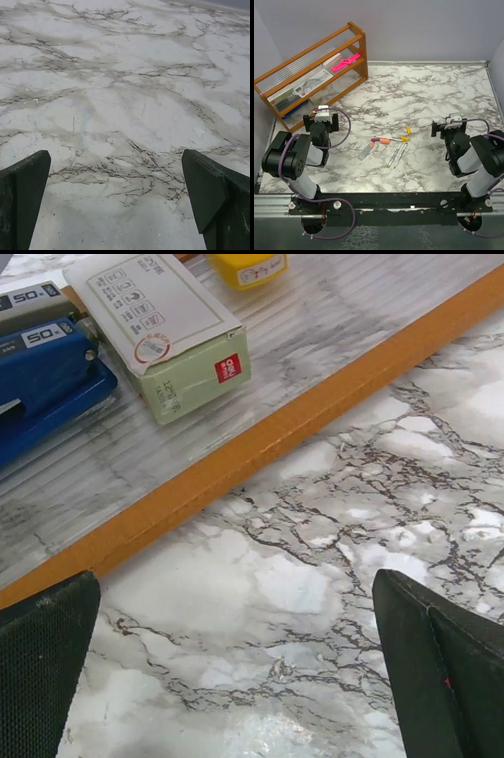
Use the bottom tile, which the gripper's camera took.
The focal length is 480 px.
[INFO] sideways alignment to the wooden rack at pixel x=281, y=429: right 1.9 centimetres
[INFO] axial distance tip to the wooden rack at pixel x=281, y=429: 9.5 centimetres
